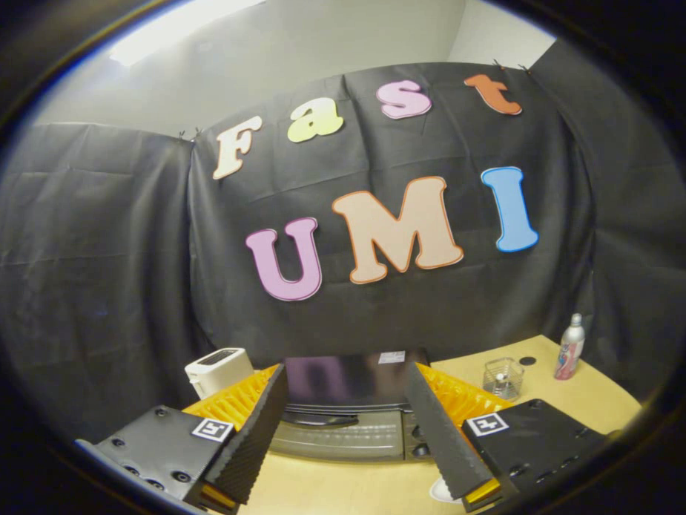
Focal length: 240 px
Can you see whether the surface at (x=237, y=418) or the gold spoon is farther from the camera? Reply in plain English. I can't answer that: there isn't a gold spoon in the photo.
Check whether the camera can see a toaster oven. Yep.
